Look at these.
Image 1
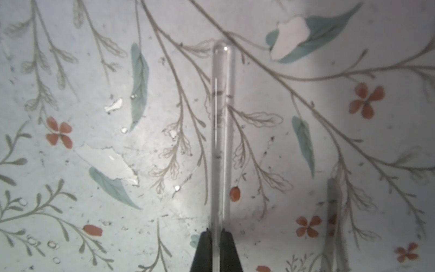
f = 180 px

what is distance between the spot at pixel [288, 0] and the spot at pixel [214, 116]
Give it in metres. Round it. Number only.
0.05

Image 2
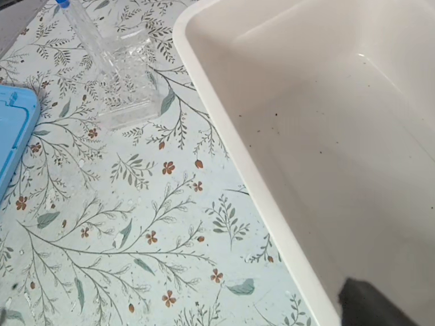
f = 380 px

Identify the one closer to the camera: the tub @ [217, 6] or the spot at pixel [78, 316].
tub @ [217, 6]

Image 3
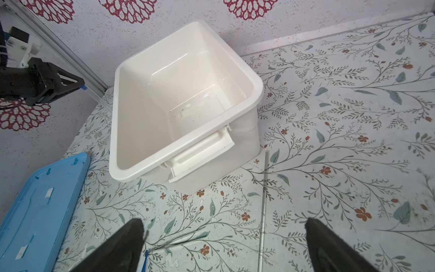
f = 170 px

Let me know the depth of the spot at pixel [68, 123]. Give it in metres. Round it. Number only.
0.71

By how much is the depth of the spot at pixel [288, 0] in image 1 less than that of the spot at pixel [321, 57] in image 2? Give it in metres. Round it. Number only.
0.40

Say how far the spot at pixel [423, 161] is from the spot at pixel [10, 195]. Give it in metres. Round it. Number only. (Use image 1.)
0.21

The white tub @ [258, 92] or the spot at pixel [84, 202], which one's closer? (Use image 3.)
white tub @ [258, 92]

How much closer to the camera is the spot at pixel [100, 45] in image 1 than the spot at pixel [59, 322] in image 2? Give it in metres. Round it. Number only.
0.36

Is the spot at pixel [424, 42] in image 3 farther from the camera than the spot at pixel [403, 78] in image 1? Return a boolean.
True

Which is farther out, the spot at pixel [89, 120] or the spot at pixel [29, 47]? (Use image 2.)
spot at pixel [29, 47]

